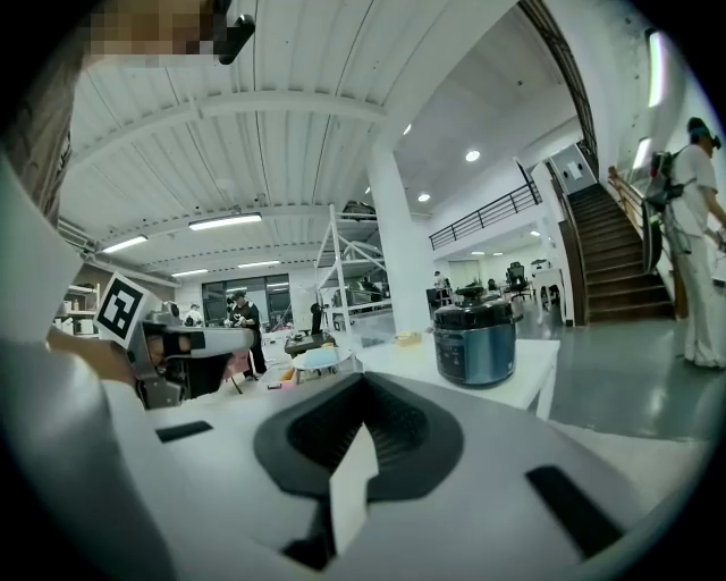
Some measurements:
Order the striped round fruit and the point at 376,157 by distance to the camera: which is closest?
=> The camera can't see the striped round fruit from here.
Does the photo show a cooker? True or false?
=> true
